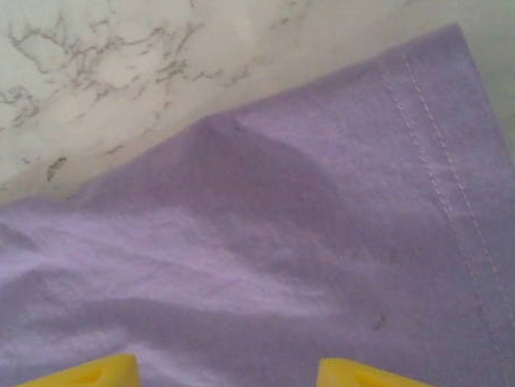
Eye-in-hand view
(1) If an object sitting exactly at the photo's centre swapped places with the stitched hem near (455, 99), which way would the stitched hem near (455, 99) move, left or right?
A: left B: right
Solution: A
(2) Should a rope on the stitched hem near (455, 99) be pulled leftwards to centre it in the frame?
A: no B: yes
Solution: B
